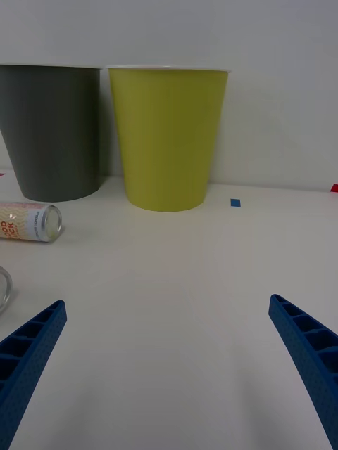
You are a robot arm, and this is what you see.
Q: Estimate the light green bin at (167, 140)'s real width, not how big it looks in the image. Measure in cm.
A: 16.9
Q: How far would I have to move to get from the gray bin at (53, 133) to the light green bin at (167, 140) in a straight line? Measure in cm.
A: 19.3
Q: What's the range from the camera to the light green bin at (167, 140)? Measure in cm.
A: 43.2
